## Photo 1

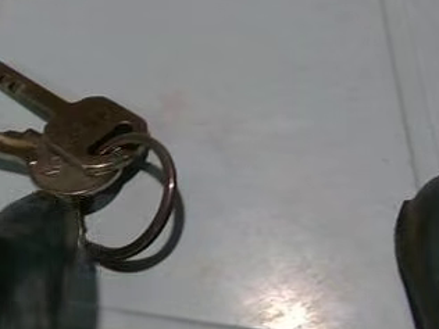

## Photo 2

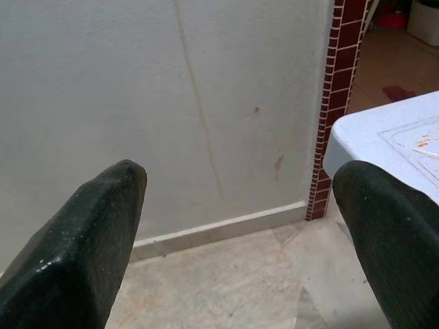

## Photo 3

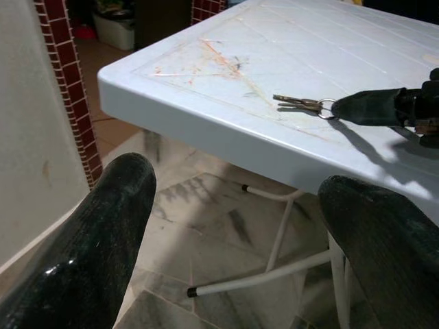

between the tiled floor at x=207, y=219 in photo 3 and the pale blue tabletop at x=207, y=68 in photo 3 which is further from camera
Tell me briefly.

Farther: the tiled floor

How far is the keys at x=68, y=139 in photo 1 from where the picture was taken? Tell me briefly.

About 11.7 cm.

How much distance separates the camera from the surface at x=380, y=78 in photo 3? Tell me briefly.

Somewhere near 38.8 cm.

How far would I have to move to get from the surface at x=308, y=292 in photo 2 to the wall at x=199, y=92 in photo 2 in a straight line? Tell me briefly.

Looks like 62.4 cm.

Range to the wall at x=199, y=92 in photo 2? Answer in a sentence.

The depth is 64.5 cm.

